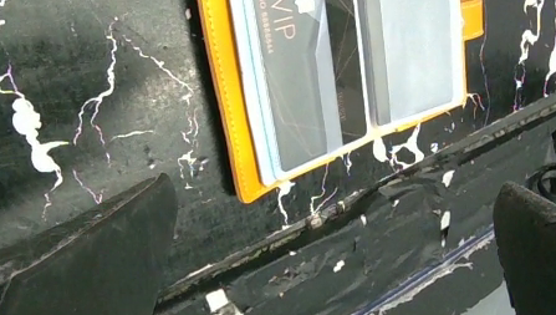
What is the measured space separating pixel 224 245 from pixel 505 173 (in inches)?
9.02

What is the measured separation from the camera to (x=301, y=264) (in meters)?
0.292

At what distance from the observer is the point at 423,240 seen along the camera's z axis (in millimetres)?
344

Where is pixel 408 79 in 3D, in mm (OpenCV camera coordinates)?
(69, -41, 277)

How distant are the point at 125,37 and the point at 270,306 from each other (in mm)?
156

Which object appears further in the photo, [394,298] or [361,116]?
[394,298]

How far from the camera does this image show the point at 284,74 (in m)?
0.235

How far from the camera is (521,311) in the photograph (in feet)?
0.402

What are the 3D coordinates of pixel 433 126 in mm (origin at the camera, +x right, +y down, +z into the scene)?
(94, -19, 317)

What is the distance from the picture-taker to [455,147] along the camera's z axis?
33.8 centimetres

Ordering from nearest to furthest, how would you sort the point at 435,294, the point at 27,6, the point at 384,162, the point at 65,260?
1. the point at 65,260
2. the point at 27,6
3. the point at 384,162
4. the point at 435,294

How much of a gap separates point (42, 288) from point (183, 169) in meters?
0.147

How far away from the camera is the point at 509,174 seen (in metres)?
0.382

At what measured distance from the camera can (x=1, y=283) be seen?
0.082 meters

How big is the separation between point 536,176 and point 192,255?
29.0cm

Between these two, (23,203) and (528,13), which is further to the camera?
(528,13)

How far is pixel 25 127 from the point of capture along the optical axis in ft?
0.649

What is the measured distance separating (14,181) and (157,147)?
52 mm

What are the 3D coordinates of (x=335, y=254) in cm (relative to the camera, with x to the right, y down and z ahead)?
(3.3, 5.4, 30.4)

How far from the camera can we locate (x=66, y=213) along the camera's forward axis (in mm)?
214

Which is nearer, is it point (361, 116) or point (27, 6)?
point (27, 6)

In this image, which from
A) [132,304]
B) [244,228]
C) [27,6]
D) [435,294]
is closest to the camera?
[132,304]
